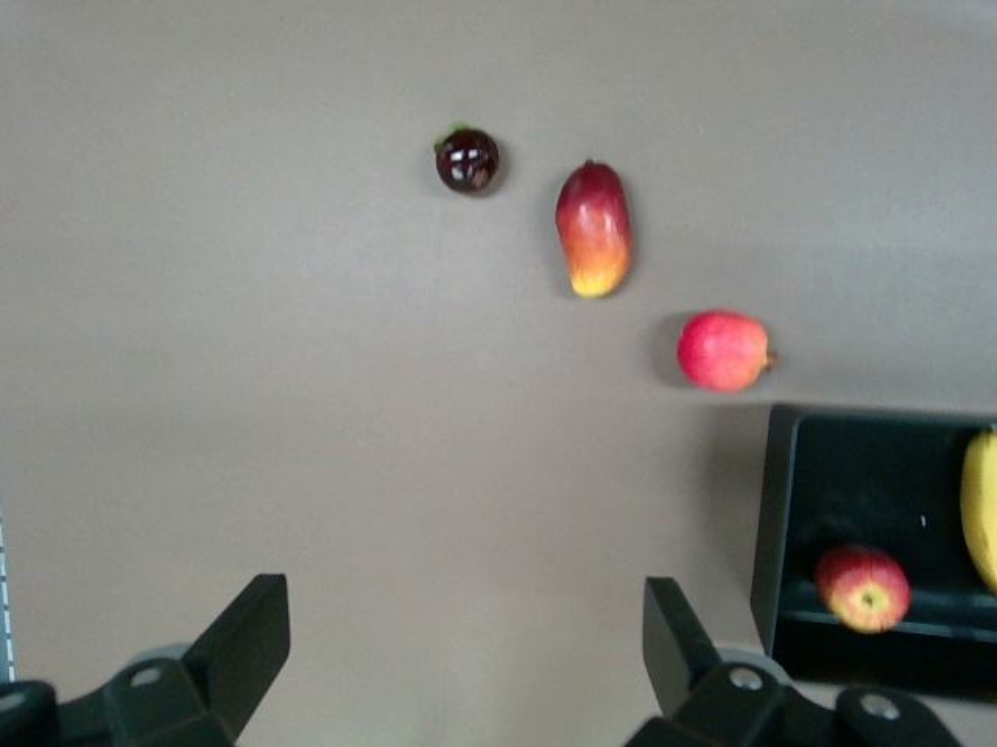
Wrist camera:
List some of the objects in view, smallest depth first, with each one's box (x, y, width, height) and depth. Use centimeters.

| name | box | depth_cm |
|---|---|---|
| red apple | [678, 310, 99, 82] | 52.7 |
| red apple | [815, 543, 96, 90] | 53.8 |
| red apple | [556, 160, 76, 137] | 53.9 |
| black tray | [751, 405, 246, 297] | 58.2 |

